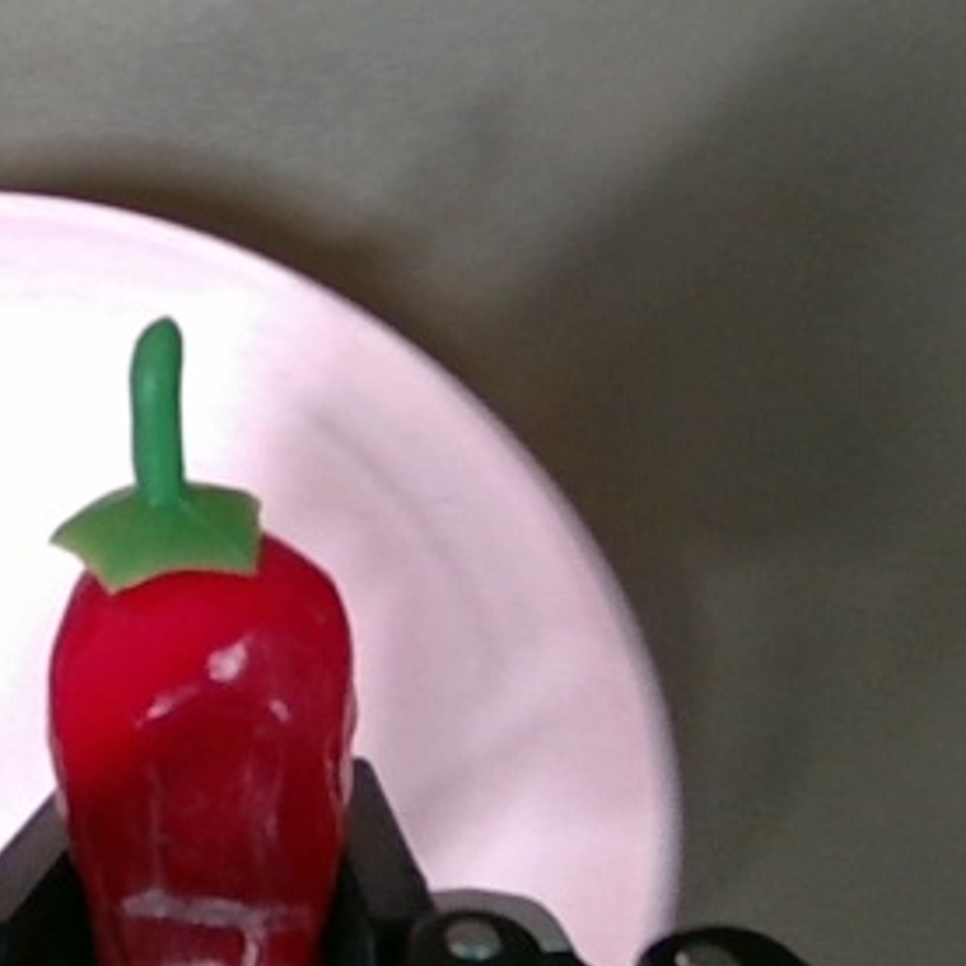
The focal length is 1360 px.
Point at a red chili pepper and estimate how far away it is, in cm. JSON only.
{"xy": [204, 694], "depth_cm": 12.5}
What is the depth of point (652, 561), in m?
0.21
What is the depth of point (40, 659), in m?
0.23
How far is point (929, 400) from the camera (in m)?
0.20
